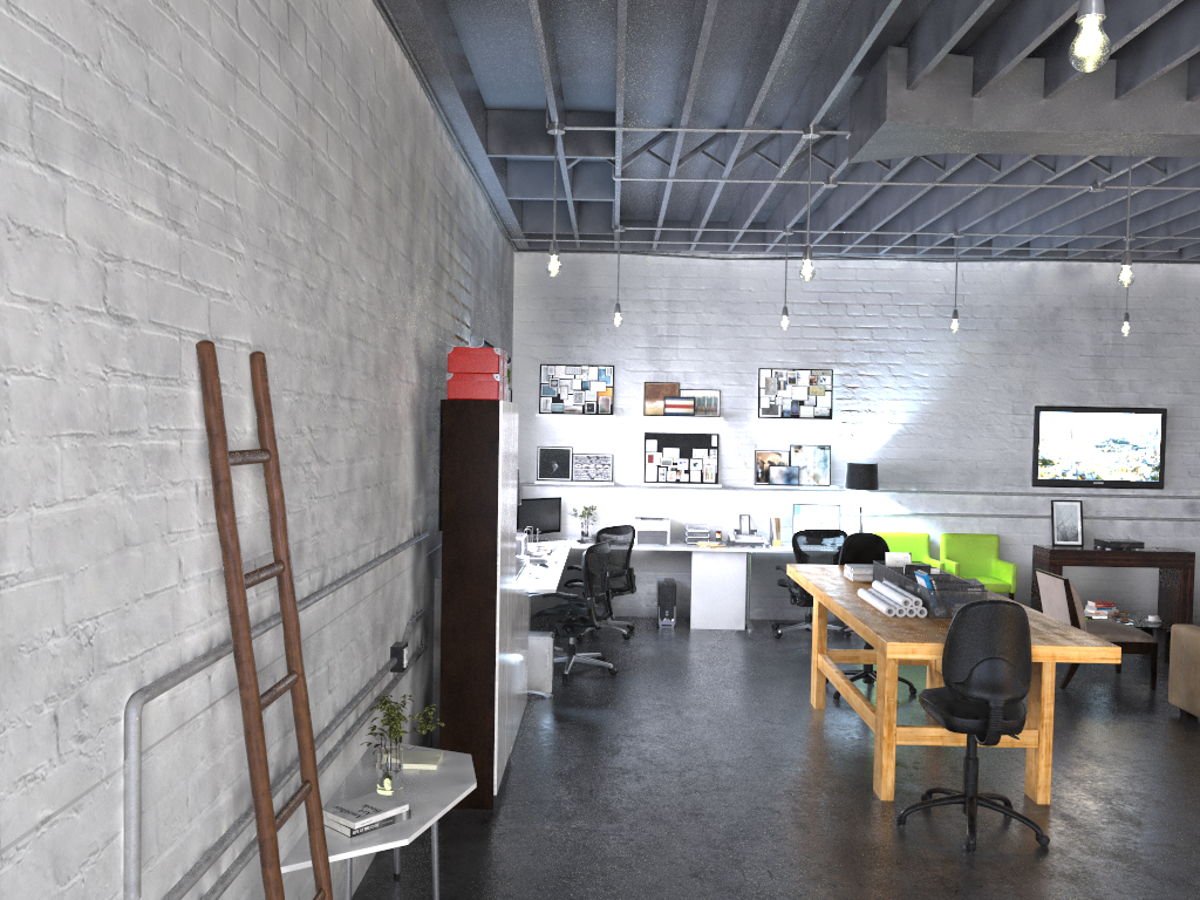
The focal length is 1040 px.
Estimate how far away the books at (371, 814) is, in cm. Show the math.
Edge pixels: (324, 823), (407, 802)
Real size ≈ 30.0 cm
Apparent size = √((407 − 324)² + (823 − 802)²) = 86 px
Depth = focal length × real size ÷ apparent size = 1040 × 30.0 ÷ 86 = 362.8 cm
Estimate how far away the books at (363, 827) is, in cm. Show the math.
Edge pixels: (324, 823), (407, 817)
Real size ≈ 29.3 cm
Apparent size = √((407 − 324)² + (823 − 817)²) = 83 px
Depth = focal length × real size ÷ apparent size = 1040 × 29.3 ÷ 83 = 367.1 cm
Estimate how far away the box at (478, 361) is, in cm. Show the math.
Edge pixels: (447, 359), (508, 360)
Real size ≈ 30.9 cm
Apparent size = √((508 − 447)² + (360 − 359)²) = 61 px
Depth = focal length × real size ÷ apparent size = 1040 × 30.9 ÷ 61 = 526.8 cm
